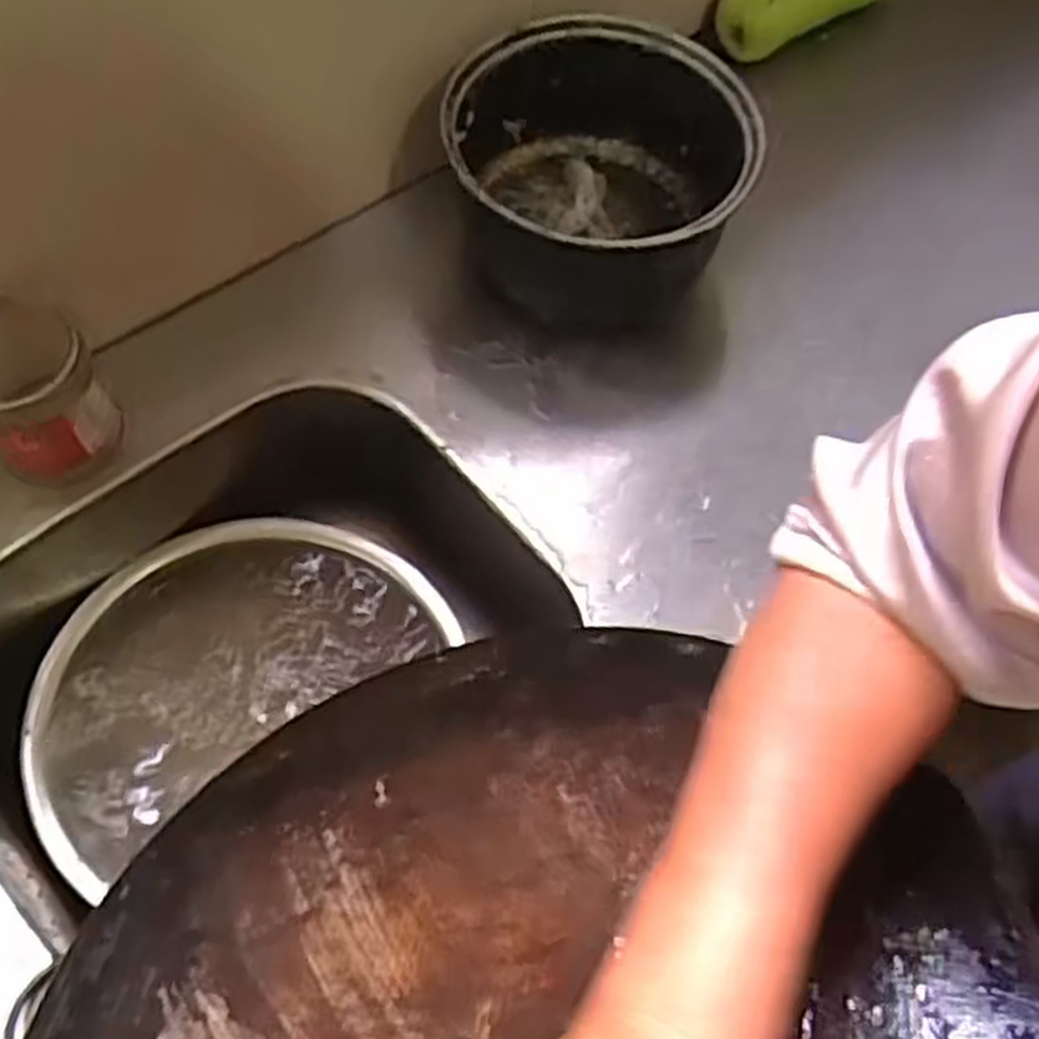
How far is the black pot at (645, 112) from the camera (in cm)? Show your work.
Edge pixels: (441, 142), (767, 142)
Physical size ≈ 22.9 cm
Apparent size = 767 - 441 = 326 px
Focal length ≈ 950 px
Distance from the camera = focal length × physical size / apparent size = 950 × 22.9 / 326 = 66.7 cm
